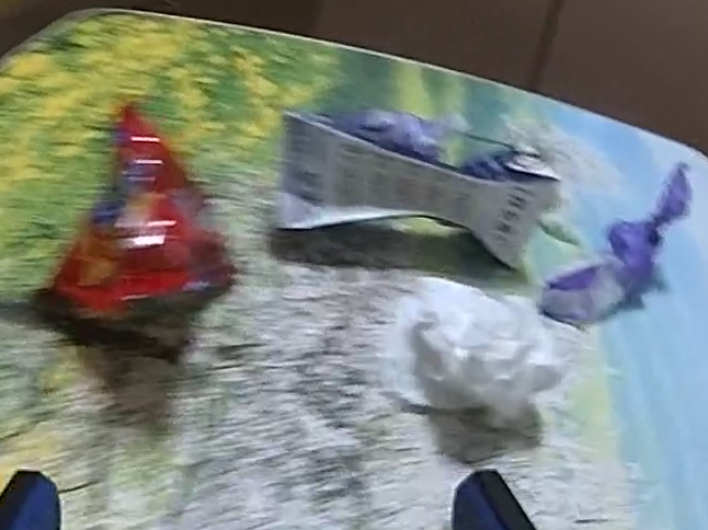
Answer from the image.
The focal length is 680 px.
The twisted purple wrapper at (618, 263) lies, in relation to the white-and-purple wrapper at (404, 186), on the right side of it in the image.
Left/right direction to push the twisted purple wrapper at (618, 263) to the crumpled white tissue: left.
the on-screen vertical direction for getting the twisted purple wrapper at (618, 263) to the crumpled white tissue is down
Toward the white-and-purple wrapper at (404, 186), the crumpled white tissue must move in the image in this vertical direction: up.
